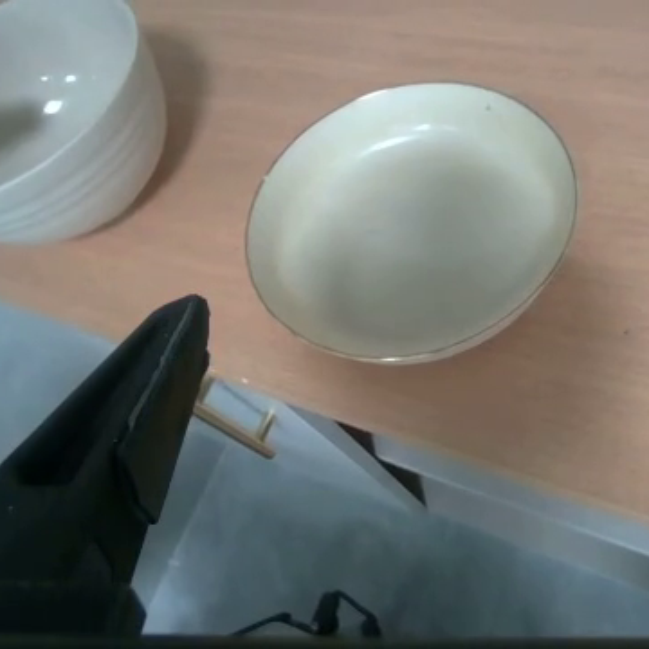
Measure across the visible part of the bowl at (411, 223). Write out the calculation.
True size ≈ 14.8 cm
Endpoints: (247, 223), (574, 223)
Size in pixels = 574 - 247 = 327 px
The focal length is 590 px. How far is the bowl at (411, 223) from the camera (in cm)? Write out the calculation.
Distance = focal length * true size / size in pixels = 590 * 14.8 / 327 = 26.7 cm
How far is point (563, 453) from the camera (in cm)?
20.7
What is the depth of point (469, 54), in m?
0.326
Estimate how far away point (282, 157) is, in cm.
28.3
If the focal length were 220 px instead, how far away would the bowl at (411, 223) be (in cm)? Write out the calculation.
Distance = focal length * true size / size in pixels = 220 * 14.8 / 327 = 10.0 cm
